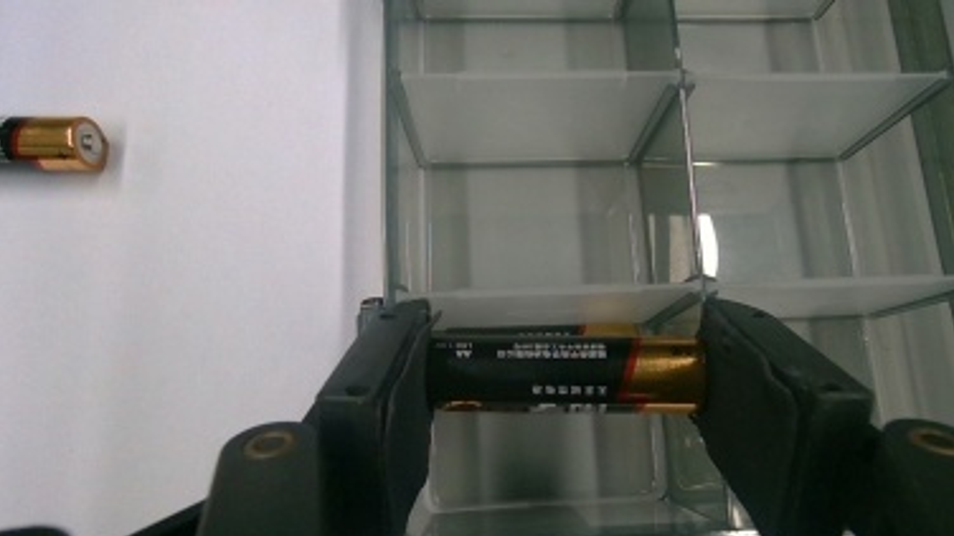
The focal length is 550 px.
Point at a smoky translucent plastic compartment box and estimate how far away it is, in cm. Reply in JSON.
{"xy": [658, 153], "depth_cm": 13.8}
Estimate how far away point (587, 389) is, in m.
0.084
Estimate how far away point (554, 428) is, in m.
0.146
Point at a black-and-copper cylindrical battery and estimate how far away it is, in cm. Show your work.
Position in the image: (594, 374)
Endpoints: (430, 372), (704, 372)
Size in pixels = 704 − 430 = 274 px
Real size ≈ 4.3 cm
Depth = focal length × real size ÷ size in pixels = 550 × 4.3 ÷ 274 = 8.6 cm
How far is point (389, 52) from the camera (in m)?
0.120
